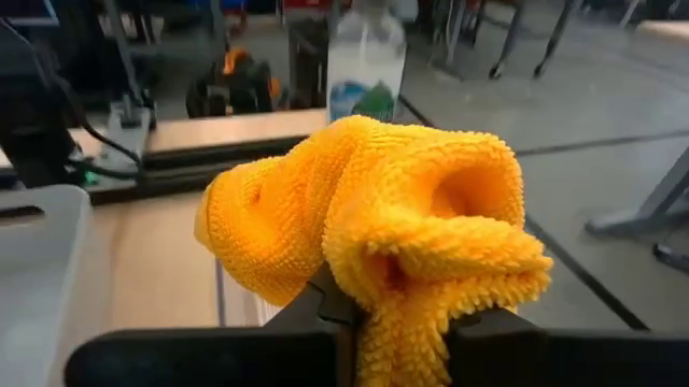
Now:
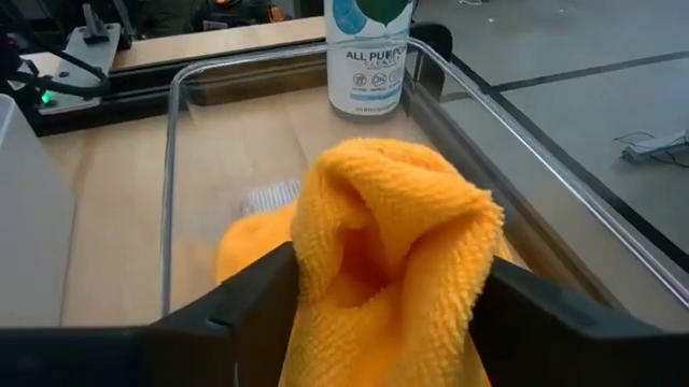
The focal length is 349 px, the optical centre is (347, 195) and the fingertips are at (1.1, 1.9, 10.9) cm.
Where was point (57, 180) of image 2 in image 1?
[99, 248]
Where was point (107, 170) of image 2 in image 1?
[139, 241]
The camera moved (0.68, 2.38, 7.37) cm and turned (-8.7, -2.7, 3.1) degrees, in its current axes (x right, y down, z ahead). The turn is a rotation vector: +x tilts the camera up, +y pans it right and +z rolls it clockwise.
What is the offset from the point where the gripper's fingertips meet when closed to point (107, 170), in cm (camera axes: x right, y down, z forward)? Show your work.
Same point in image 1: (139, 241)
Lens distortion: small
Without the rotation = (139, 241) rotated by (8.7, 2.7, -3.1) degrees = (164, 198)
Disparity in x = 164 − 107 = 57 px
Pixels from centre = 164 − 347 = -183 px
Depth = (focal length × move right − pixels from centre × move ahead) / disparity = (349 × 0.68 − (-183) × 7.37) / 57 = (237.32 − (-1348.71)) / 57 = 1586.03 / 57 = 27.8 cm
Right of the camera ≈ -19.3 cm
Down from the camera ≈ -2.0 cm
From the fingertips = (right, down, depth) − fingertips = (-19.3, -2.0, 27.8) − (1.1, 1.9, 10.9) = (-20.4, -3.9, 16.9) cm
Between the fingers? no
